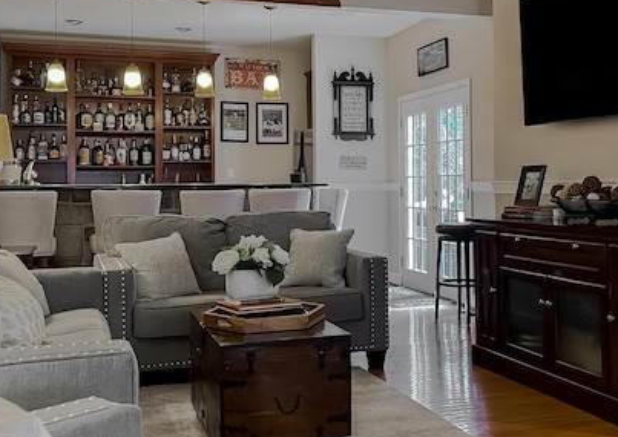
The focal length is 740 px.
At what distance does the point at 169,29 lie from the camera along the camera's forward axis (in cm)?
799

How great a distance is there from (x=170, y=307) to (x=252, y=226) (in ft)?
3.17

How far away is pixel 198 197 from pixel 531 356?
2910mm

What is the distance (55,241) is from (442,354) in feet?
10.1

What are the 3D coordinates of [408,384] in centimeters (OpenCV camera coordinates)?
(56, 92, 420)

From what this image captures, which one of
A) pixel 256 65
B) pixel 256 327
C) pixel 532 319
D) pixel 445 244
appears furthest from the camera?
pixel 256 65

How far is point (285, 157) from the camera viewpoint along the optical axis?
9.04 metres

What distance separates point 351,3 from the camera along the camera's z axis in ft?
18.0

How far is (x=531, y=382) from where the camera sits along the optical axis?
161 inches

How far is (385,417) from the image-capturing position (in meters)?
3.59

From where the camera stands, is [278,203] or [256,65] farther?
[256,65]

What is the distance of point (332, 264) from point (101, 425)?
3209 millimetres

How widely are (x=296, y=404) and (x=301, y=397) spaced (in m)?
0.03

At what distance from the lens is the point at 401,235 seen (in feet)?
26.4

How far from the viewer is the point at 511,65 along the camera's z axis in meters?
5.20

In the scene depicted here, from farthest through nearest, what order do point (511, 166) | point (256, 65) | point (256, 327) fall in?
point (256, 65) > point (511, 166) > point (256, 327)

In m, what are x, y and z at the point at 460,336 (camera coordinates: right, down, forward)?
(1.11, 0.86, 5.42)

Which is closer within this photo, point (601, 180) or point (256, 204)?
point (601, 180)

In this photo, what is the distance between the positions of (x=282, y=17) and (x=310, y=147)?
6.42ft

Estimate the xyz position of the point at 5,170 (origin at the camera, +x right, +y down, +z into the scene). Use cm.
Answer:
(-256, -41, 641)

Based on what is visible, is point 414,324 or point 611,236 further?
point 414,324

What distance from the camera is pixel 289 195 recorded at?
614 centimetres

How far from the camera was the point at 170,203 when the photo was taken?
6.30 metres
